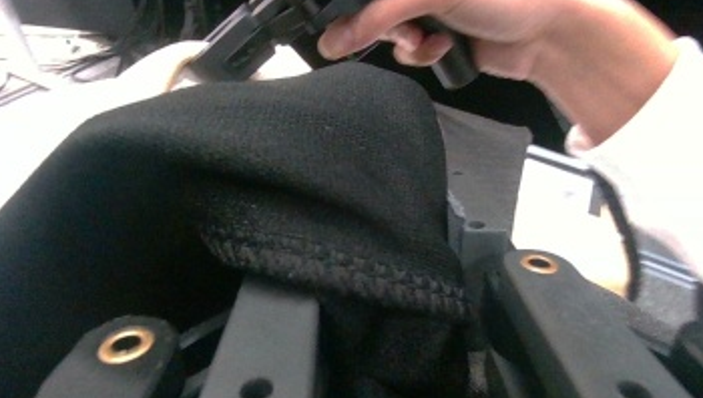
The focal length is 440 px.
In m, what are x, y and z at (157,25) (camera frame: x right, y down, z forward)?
(-0.714, -0.641, 1.629)

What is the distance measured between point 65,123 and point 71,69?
1571 mm

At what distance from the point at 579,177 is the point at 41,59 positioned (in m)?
1.985

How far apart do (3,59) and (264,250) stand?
204.3 centimetres

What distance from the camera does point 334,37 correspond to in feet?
0.691

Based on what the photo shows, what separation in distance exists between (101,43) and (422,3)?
201.7 centimetres

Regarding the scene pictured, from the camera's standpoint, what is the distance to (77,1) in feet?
5.403

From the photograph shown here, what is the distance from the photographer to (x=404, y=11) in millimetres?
197

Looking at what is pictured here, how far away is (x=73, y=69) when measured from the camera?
5.597 feet

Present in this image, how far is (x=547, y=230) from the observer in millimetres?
389

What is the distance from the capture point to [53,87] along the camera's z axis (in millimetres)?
1595

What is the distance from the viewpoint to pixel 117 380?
0.184 feet

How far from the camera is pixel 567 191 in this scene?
43.4 cm

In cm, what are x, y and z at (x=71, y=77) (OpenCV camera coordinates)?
(-105.8, -45.8, 166.7)

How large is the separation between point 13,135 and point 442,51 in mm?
400

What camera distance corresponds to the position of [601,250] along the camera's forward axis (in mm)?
375

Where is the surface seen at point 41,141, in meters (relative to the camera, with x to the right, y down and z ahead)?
(-0.285, -0.052, 0.405)
